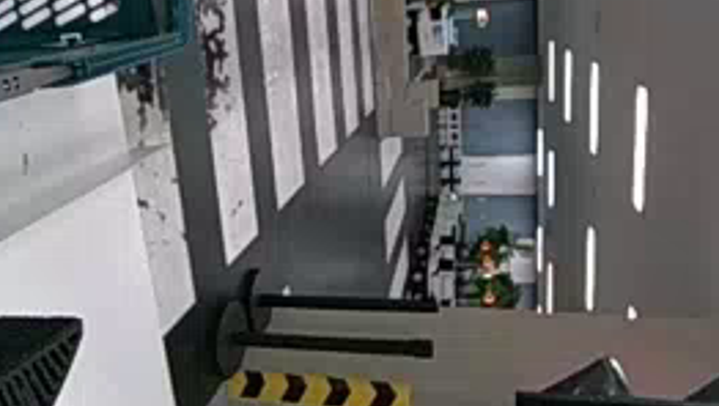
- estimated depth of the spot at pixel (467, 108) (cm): 1370.9
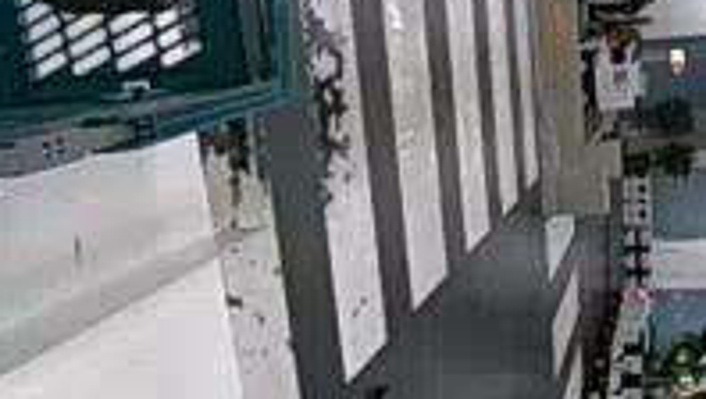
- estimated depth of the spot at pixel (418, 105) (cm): 348.3
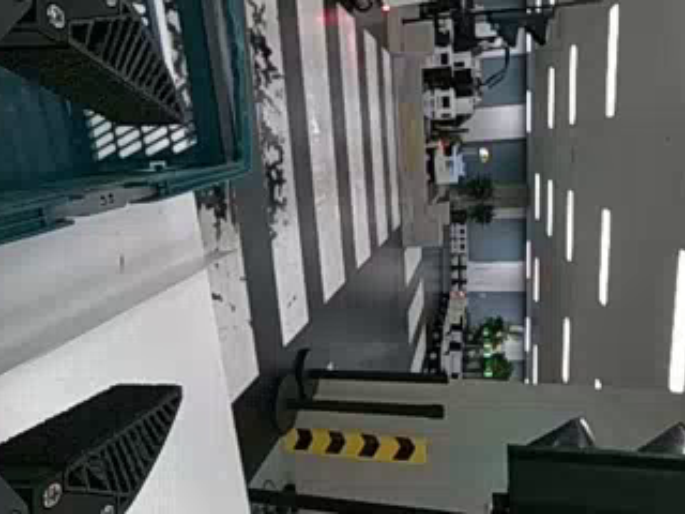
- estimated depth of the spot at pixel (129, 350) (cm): 46.1
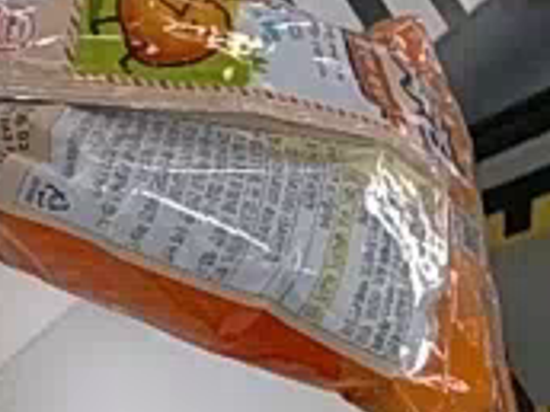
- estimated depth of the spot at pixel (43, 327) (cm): 33.4
